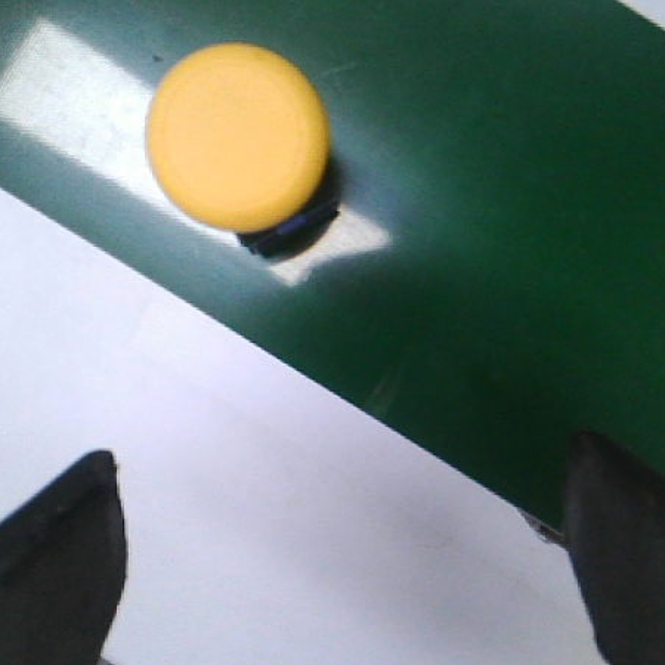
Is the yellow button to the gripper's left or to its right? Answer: Left
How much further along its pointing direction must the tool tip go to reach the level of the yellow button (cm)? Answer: 5.5 centimetres
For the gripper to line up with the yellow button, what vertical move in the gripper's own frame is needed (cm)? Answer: Up by 5.3 centimetres
